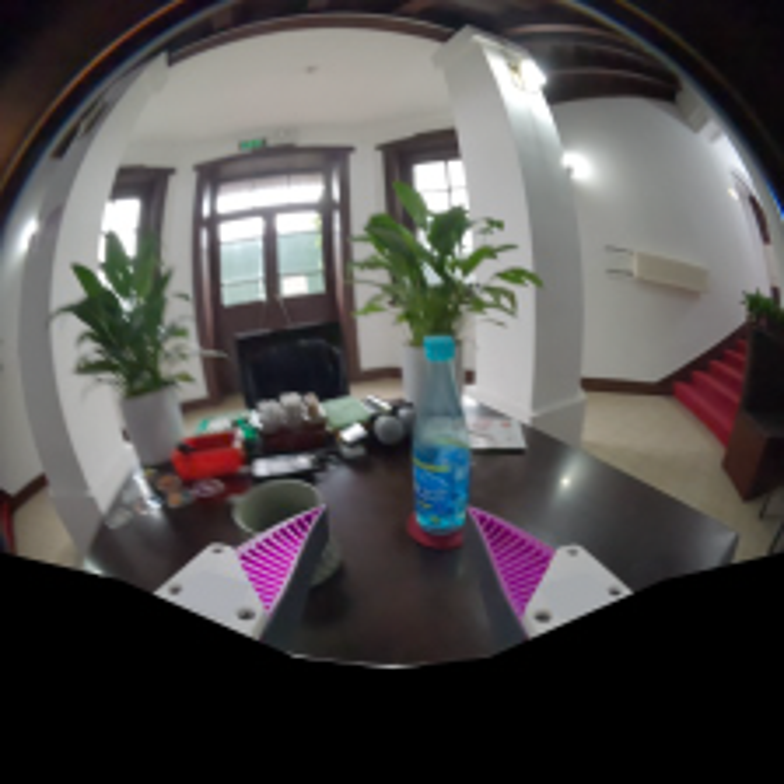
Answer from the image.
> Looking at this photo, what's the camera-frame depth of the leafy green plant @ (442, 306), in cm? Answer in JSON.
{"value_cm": 67.0}
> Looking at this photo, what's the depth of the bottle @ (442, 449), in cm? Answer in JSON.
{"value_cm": 28.2}
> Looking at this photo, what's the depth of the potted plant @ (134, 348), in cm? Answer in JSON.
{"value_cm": 44.4}
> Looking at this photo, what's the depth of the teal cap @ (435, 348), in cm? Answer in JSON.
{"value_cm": 27.2}
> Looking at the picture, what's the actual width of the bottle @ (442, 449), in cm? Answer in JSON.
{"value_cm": 5.0}
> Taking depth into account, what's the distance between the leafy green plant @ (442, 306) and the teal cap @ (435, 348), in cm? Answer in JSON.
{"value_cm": 43.2}
